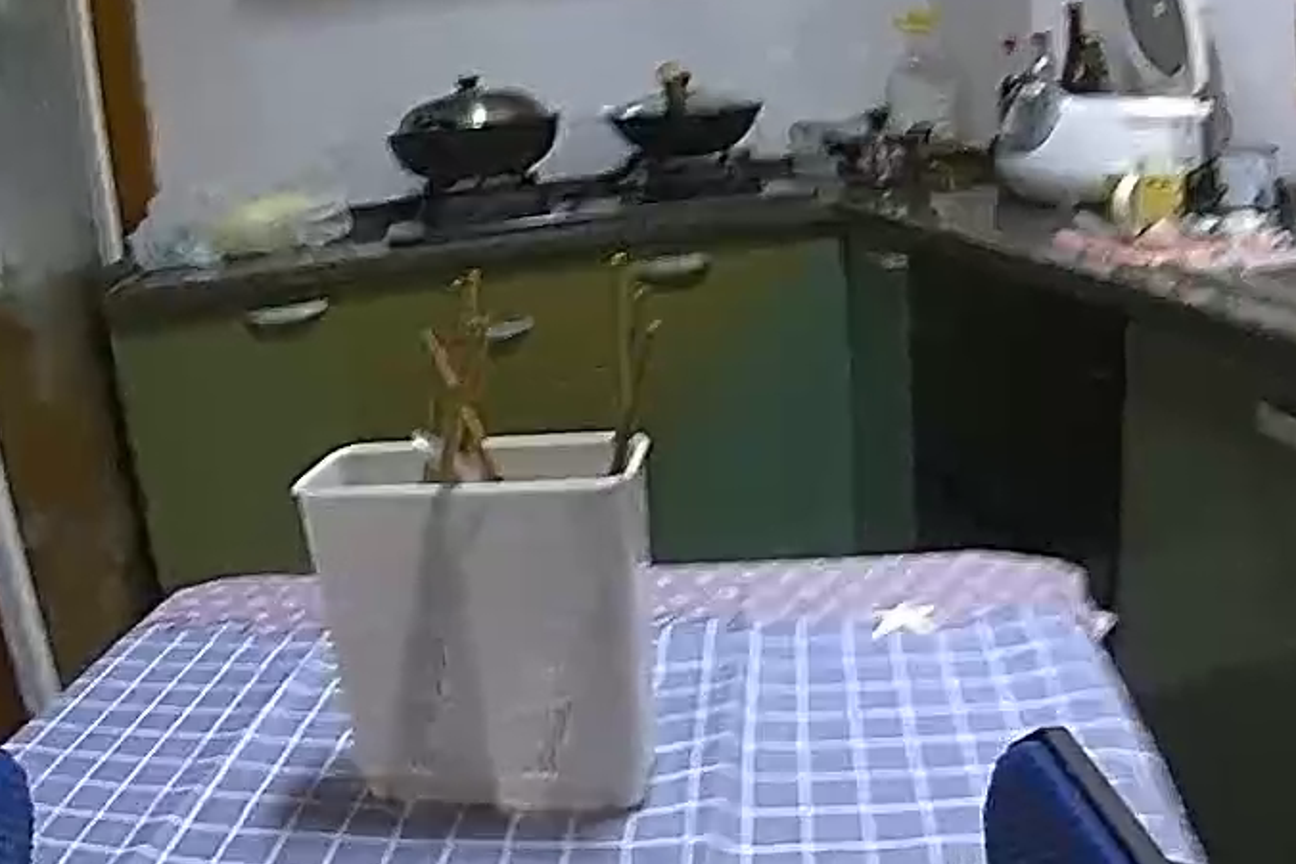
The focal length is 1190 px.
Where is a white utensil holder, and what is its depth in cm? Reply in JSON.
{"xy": [487, 612], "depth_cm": 48.9}
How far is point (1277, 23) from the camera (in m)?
1.396
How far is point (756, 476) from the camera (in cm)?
209.2
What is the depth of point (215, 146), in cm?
240.6
